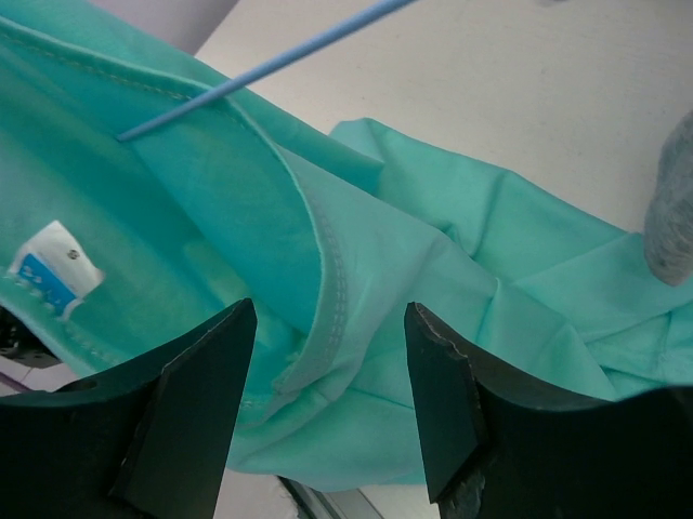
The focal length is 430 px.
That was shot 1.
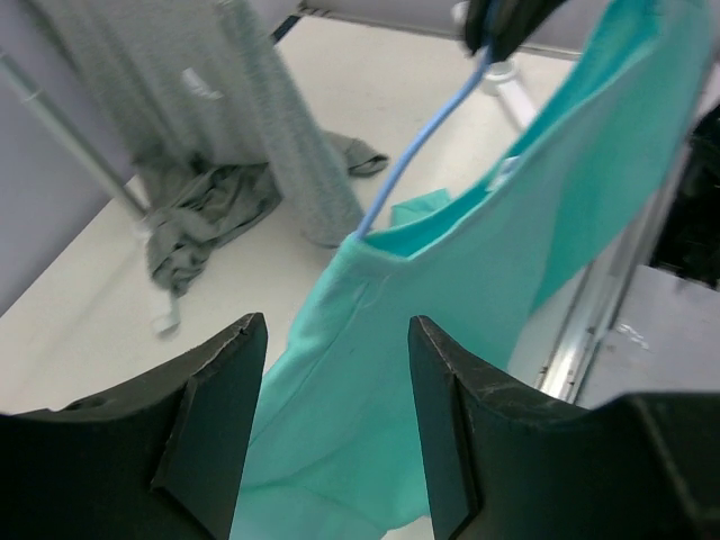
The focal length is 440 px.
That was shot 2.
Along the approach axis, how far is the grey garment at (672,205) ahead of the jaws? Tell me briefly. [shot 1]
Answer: 63mm forward.
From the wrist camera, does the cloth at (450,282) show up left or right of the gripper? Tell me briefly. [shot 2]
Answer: Right, no doubt.
